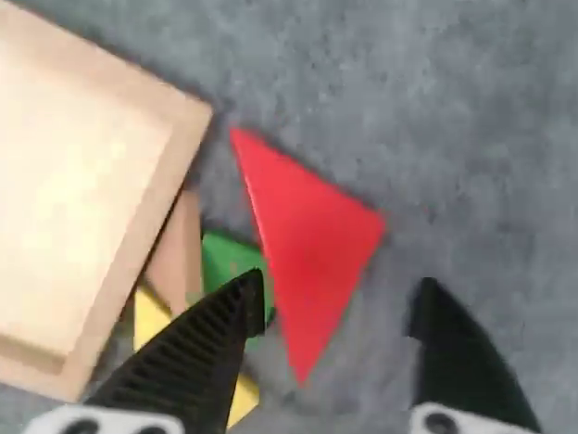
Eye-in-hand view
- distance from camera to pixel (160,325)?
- 160 millimeters.
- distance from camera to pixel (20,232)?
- 148 millimeters.
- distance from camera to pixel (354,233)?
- 161 millimeters.
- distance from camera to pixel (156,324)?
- 159 millimeters.
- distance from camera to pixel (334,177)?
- 161 millimeters.
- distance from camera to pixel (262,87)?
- 150 millimeters.
